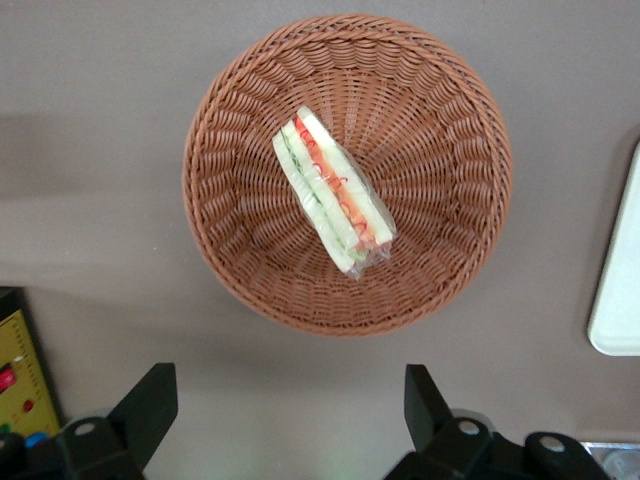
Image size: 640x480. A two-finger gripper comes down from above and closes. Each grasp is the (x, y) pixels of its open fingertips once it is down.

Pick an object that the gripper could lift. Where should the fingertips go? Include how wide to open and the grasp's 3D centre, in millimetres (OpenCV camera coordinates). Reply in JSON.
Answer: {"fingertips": [[306, 239], [383, 185]], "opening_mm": 75, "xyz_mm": [17, -25, 306]}

